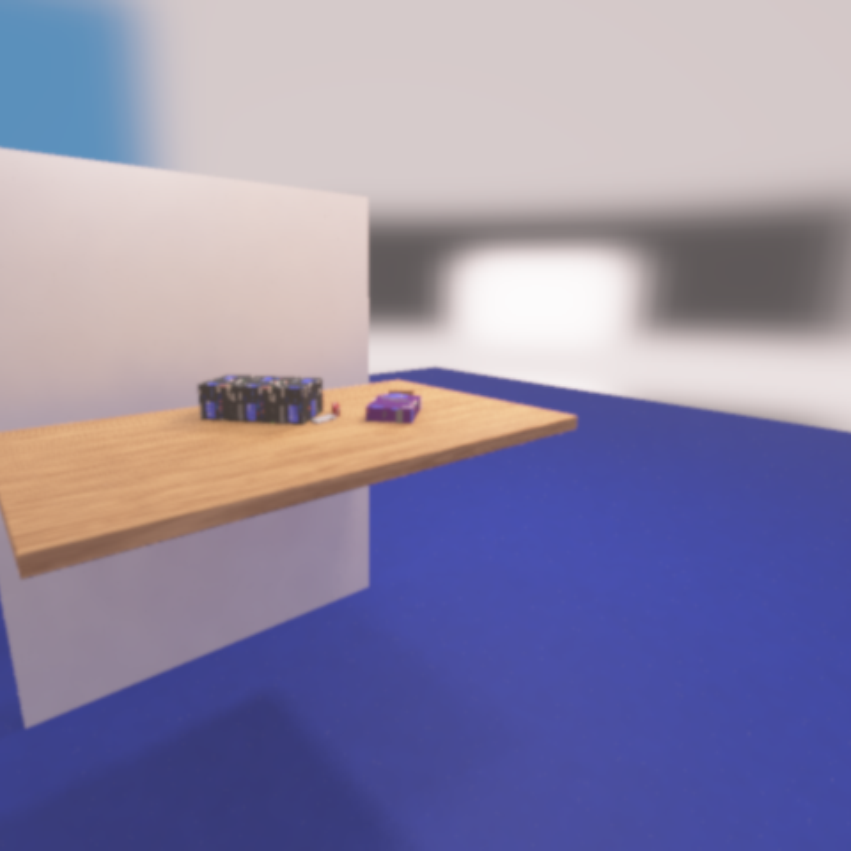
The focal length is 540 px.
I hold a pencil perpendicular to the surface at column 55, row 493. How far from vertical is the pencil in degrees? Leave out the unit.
0
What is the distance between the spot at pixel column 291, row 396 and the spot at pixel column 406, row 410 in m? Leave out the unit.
0.231
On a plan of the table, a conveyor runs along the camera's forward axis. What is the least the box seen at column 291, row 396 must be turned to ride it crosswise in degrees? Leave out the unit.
7
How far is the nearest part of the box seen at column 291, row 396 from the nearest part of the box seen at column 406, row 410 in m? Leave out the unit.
0.111
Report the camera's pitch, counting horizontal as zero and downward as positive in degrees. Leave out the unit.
14
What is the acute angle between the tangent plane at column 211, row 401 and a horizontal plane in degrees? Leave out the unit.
90
